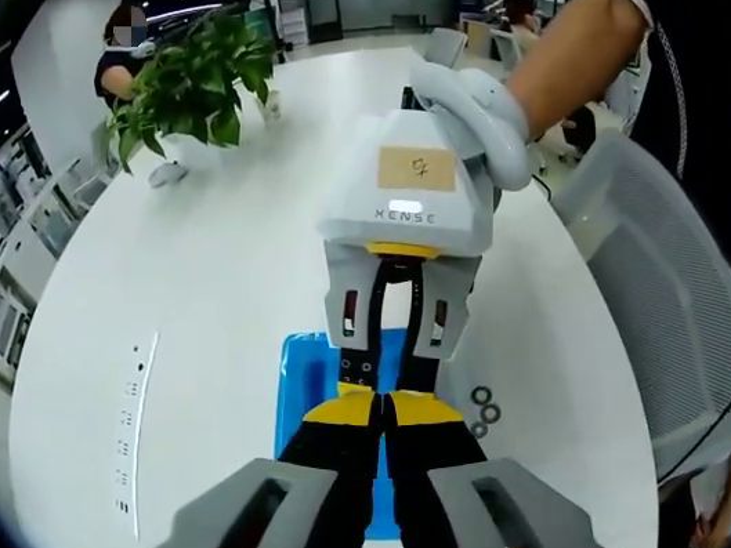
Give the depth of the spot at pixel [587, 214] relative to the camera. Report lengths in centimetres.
Around 33.2 cm
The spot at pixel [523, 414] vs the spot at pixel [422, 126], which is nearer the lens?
The spot at pixel [422, 126]
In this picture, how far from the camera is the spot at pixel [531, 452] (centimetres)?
Around 19.3 cm
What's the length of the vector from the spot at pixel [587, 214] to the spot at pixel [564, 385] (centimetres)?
Around 26.3 cm
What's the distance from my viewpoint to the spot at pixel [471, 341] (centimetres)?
Around 27.0 cm
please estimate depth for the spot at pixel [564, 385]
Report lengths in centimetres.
Around 22.3 cm
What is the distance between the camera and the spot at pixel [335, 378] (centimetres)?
Around 26.3 cm
